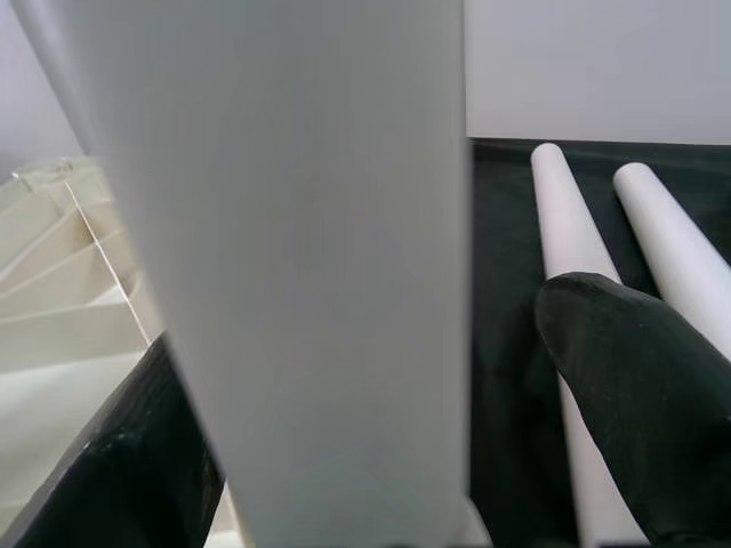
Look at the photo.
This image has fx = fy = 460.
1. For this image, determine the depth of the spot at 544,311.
approx. 3.7 inches
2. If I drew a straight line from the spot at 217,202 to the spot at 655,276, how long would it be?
approx. 13.3 inches
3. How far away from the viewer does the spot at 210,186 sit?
approx. 2.5 inches
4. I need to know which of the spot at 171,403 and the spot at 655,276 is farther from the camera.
the spot at 655,276
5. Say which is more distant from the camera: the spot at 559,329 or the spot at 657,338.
the spot at 559,329
